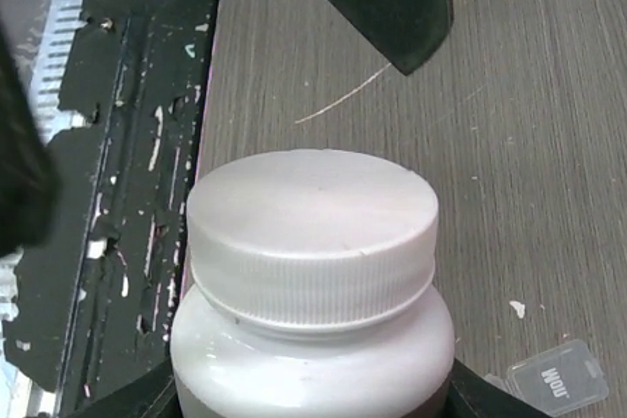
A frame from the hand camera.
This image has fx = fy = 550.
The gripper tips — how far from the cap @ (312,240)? 3.0 inches
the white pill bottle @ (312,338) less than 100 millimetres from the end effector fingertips yes
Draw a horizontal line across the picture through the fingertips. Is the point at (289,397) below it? yes
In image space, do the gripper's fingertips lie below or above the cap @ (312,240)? below
